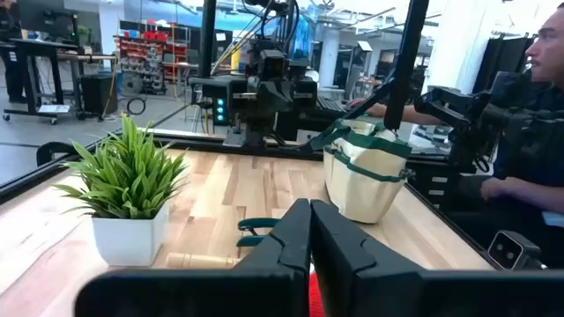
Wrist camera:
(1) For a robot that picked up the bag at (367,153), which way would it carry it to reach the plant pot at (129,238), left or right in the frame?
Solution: left
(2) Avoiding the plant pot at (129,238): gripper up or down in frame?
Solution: up
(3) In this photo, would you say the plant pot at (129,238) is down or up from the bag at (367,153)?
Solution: down
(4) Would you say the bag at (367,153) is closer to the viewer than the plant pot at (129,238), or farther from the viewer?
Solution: farther
